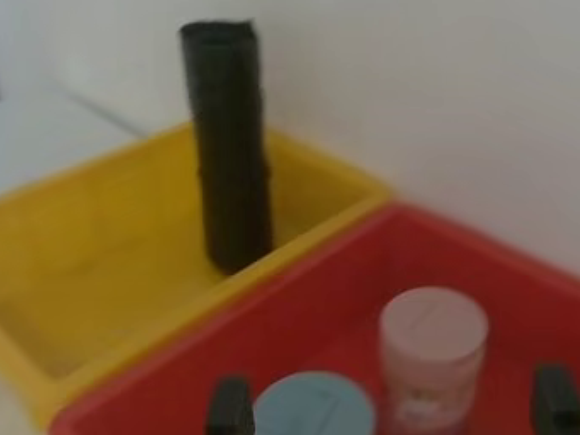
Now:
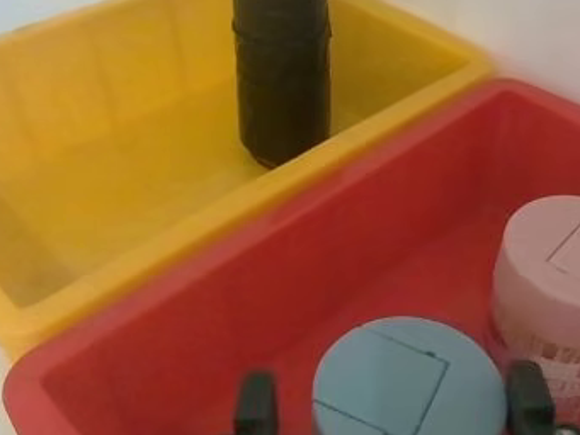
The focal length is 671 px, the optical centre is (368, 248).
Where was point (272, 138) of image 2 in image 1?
[230, 253]
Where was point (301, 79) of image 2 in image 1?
[250, 209]
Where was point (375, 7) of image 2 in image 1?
[304, 152]
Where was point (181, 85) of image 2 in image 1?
[158, 214]
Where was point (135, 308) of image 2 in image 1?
[134, 377]
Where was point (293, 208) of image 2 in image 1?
[242, 305]
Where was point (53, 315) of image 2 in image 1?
[79, 384]
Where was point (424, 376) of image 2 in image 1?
[323, 407]
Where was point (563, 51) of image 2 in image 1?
[437, 183]
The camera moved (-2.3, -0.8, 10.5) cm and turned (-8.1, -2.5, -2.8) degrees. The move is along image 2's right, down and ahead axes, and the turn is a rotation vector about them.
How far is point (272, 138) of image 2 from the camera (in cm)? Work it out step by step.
In image 1: (230, 253)
Lens distortion: small
Without the rotation = (230, 253) rotated by (8.1, 2.5, 2.8) degrees = (261, 152)
Shift in y = 152 − 138 = 14 px
Pixels from centre = 152 − 248 = -96 px
Depth = (focal length × move down − pixels from centre × move ahead) ÷ shift = (671 × (-0.8) − (-96) × 10.5) ÷ 14 = (-536.8 − (-1008)) ÷ 14 = 471.2 ÷ 14 = 33.7 cm
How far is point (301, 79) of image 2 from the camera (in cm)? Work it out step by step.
In image 1: (250, 209)
Lens distortion: small
Without the rotation = (250, 209) rotated by (8.1, 2.5, 2.8) degrees = (282, 108)
Shift in y = 108 − 79 = 29 px
Pixels from centre = 108 − 248 = -140 px
Depth = (focal length × move down − pixels from centre × move ahead) ÷ shift = (671 × (-0.8) − (-140) × 10.5) ÷ 29 = (-536.8 − (-1470)) ÷ 29 = 933.2 ÷ 29 = 32.2 cm
